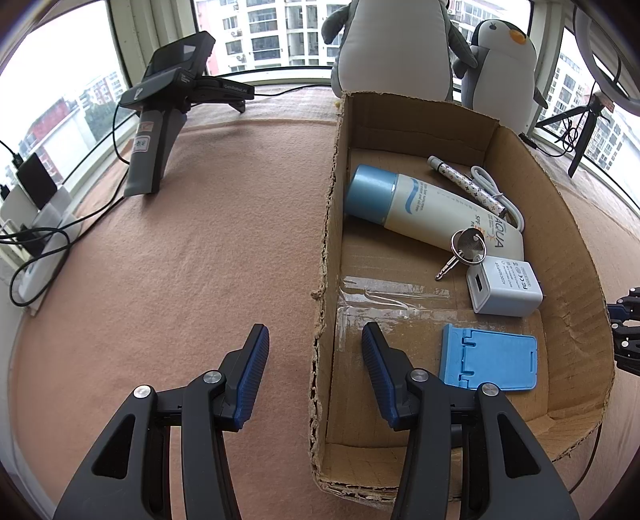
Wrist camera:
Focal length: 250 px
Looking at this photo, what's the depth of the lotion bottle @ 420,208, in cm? about 14.2cm
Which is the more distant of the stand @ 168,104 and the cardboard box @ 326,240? the stand
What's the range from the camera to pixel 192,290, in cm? about 15.0cm
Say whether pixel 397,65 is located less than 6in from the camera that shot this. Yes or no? no
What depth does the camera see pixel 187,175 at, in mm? about 219mm
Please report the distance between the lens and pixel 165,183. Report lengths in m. about 0.215m
